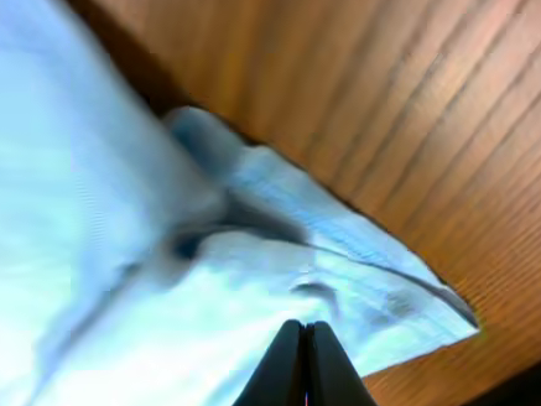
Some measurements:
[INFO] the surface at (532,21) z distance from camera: 0.09m
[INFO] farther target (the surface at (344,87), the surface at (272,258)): The surface at (272,258)
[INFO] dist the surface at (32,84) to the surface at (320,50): 0.07m
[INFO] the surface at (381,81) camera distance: 0.10m
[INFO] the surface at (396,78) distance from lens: 0.10m
